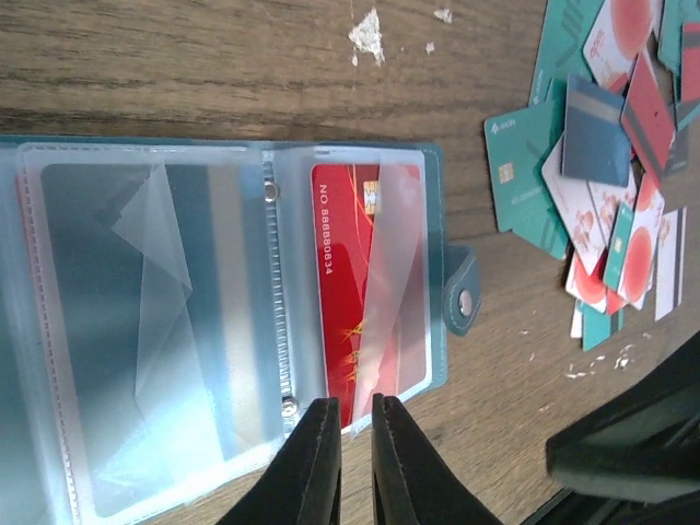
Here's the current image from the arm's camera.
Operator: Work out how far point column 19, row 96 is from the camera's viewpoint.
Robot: Roughly 98 mm
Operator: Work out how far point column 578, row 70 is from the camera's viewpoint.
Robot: Roughly 235 mm
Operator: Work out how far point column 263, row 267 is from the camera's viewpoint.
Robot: Roughly 126 mm
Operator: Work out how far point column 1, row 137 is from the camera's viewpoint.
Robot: Roughly 97 mm
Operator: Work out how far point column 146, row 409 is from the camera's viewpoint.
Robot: Roughly 108 mm
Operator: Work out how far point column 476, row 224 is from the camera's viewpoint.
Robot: Roughly 199 mm
